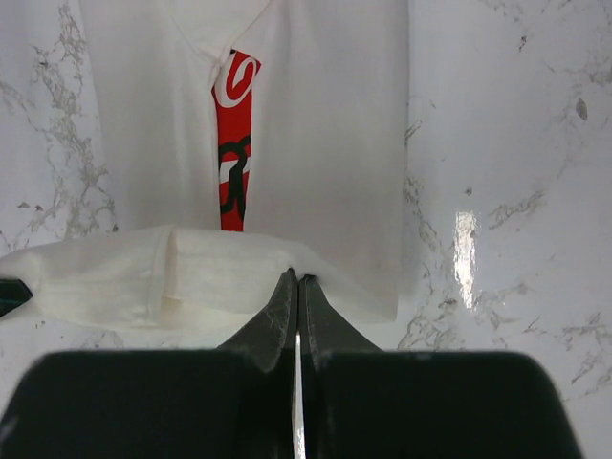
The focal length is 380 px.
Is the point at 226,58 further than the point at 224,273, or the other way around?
the point at 226,58

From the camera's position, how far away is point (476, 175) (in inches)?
9.92

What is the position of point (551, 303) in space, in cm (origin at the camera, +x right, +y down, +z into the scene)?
(16.8, 5.0, 25.2)

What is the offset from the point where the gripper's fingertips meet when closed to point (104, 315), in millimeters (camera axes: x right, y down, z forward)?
(-111, 27, 61)

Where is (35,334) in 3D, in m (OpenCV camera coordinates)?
(-0.290, 0.112, 0.399)

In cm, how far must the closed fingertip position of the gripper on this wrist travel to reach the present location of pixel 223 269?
5.7

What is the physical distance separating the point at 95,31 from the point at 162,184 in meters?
0.142

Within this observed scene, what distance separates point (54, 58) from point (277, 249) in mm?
316

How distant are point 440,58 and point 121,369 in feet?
0.885

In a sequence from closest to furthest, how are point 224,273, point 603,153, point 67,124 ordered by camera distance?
point 224,273, point 603,153, point 67,124

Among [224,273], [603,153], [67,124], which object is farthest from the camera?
[67,124]

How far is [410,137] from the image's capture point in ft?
0.851

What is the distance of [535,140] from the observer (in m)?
0.239

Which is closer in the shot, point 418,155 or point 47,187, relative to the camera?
point 418,155

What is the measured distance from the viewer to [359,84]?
263 mm

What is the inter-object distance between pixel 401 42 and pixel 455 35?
3.5 cm

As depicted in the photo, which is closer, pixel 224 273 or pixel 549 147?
pixel 224 273

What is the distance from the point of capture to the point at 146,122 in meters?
0.316

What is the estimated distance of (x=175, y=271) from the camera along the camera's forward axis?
0.206 m

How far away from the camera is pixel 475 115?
0.246 m

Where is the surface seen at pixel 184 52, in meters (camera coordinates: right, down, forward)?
(-0.096, -0.142, 0.296)

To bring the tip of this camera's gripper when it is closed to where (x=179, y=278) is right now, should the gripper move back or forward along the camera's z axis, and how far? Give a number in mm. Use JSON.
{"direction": "forward", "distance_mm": 56}

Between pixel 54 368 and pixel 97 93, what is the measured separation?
0.359 m

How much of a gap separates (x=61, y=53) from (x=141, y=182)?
0.447 feet

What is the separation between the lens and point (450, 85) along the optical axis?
0.811 feet

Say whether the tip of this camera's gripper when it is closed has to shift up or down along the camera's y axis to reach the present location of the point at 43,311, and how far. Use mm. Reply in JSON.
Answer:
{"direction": "down", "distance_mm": 27}

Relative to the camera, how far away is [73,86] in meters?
0.332
